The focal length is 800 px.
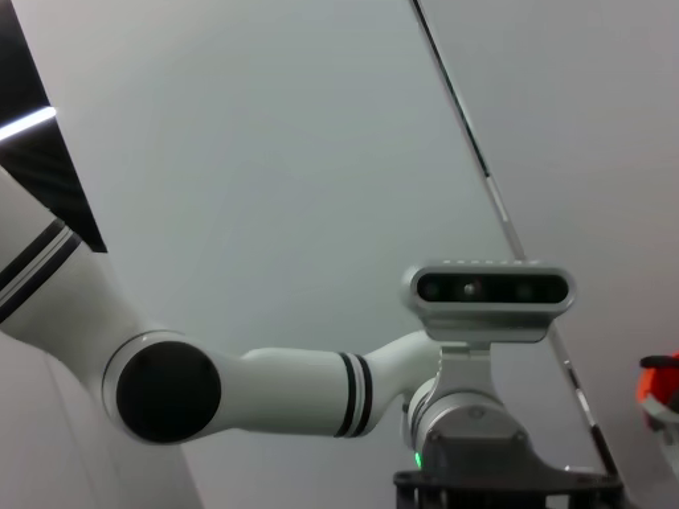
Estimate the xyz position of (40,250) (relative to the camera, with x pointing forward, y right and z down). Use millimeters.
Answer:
(449, -166, -2)

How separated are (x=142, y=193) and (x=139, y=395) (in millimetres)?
376

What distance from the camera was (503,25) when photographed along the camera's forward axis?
2.446 ft

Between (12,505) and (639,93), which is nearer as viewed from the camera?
(639,93)

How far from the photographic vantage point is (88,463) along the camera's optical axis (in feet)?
4.173

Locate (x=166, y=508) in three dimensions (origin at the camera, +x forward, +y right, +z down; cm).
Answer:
(125.3, -26.9, 39.5)

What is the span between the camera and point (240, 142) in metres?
0.787

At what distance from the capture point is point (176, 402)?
0.472 m

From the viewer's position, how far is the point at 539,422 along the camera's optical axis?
2.318ft

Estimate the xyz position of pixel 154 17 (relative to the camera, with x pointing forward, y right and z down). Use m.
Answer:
(0.815, -0.187, -0.239)

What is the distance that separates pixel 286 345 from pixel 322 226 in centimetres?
11.8

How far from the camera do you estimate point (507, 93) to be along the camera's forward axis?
2.432ft

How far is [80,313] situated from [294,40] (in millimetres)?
414

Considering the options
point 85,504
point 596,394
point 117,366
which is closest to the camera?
point 117,366

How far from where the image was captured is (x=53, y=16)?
2.772 ft

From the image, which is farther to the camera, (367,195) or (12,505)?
(12,505)

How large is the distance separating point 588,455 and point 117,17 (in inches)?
24.43

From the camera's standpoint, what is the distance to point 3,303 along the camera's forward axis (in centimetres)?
44.3

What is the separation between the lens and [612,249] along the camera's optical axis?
28.06 inches

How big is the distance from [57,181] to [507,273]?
3323mm

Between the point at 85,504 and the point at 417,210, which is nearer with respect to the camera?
the point at 417,210

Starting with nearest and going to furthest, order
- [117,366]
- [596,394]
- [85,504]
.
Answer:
[117,366]
[596,394]
[85,504]

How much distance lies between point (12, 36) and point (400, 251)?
131.42 inches
